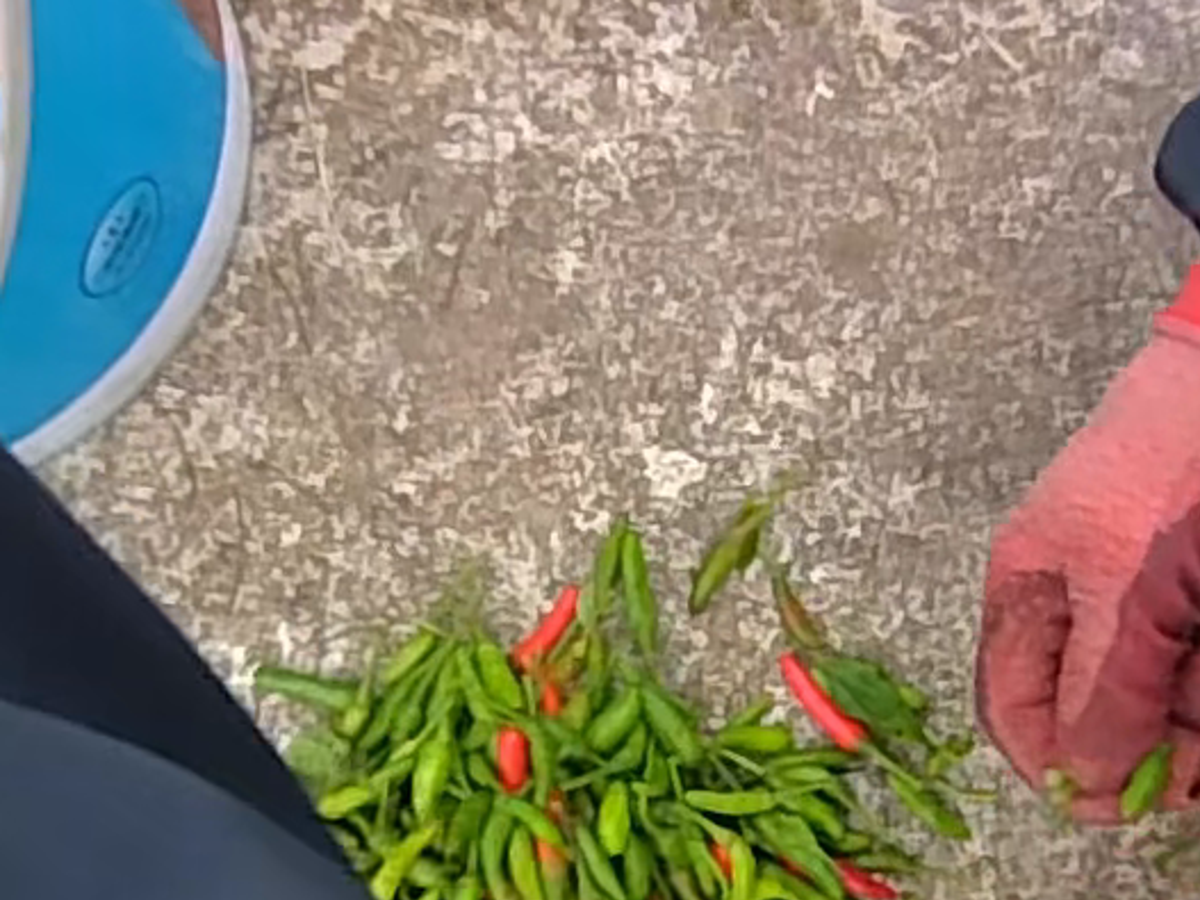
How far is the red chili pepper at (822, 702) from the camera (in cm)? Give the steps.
Edges: (778, 661), (860, 749)
Physical size ≈ 4.0 cm
Size in pixels = √((860 - 778)² + (749 - 661)²) = 120 px
Focal length ≈ 1420 px
Distance from the camera = focal length · physical size / size in pixels = 1420 · 4.0 / 120 = 47.3 cm
